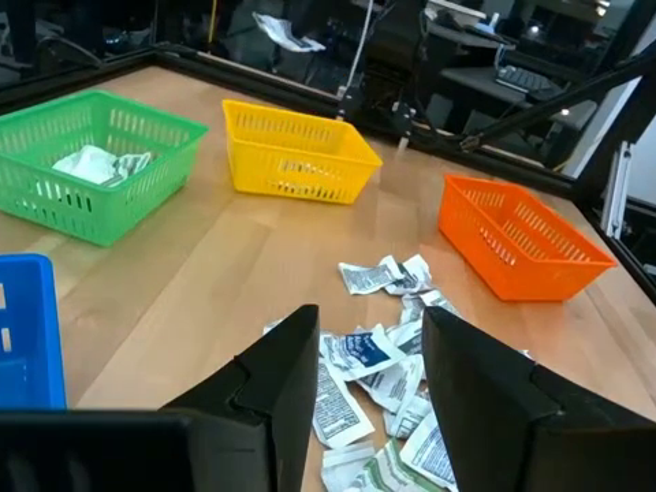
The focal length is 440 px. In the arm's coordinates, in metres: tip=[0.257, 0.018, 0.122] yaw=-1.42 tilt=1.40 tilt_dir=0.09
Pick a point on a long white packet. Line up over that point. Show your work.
Long white packet: at (358, 354)
Going straight down, the gripper lands: below the image
Error right in the image: about 0.047 m
Error up in the image: about 0.123 m
Image right, in the arm's axes = (cos(yaw), sin(yaw)) = (cos(-1.42), sin(-1.42)) = (0.150, -0.989)
Image up, in the arm's axes = (-sin(yaw), cos(yaw)) = (0.989, 0.150)
Move = error right * image right + error up * image up = 0.047 * (0.150, -0.989) + 0.123 * (0.989, 0.150) = (0.129, -0.028) m
Target = tip + move = (0.257, 0.018) + (0.129, -0.028) = (0.386, -0.010) m
Length of the move = sqrt(0.129^2 + (-0.028)^2) = 0.132 m
Lined up already (within 0.02 m)? 0.132 >= 0.02, so no
